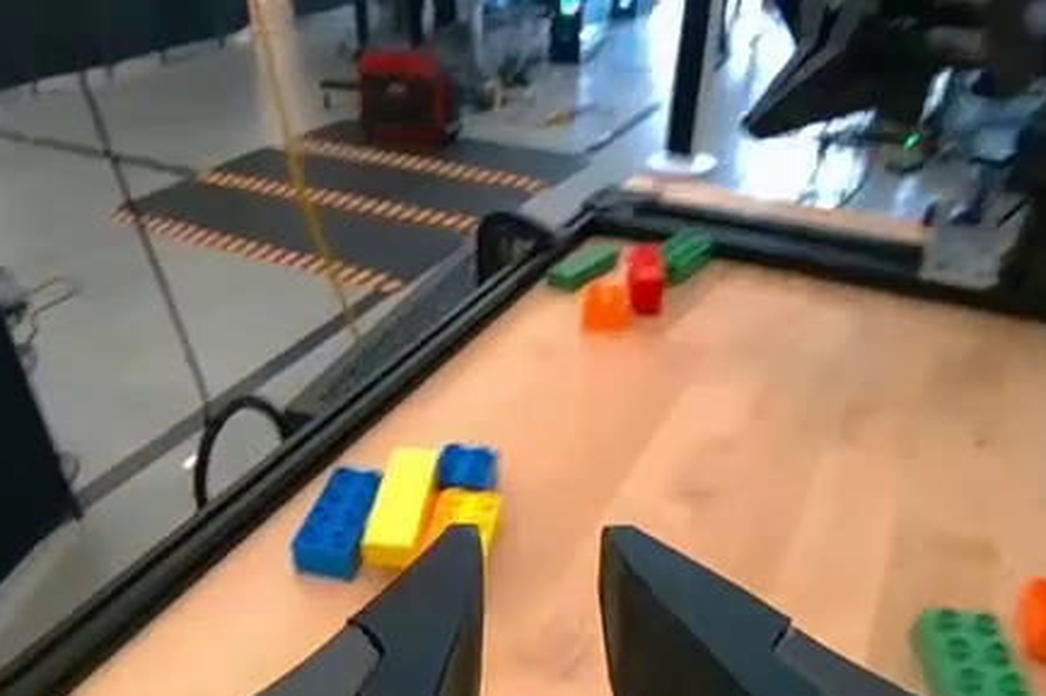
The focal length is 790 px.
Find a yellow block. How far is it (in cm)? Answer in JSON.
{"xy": [397, 518], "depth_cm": 37.7}
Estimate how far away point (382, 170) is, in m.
3.54
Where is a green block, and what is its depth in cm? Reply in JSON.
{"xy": [977, 682], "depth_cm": 31.5}
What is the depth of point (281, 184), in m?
3.43
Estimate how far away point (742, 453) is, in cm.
47.1
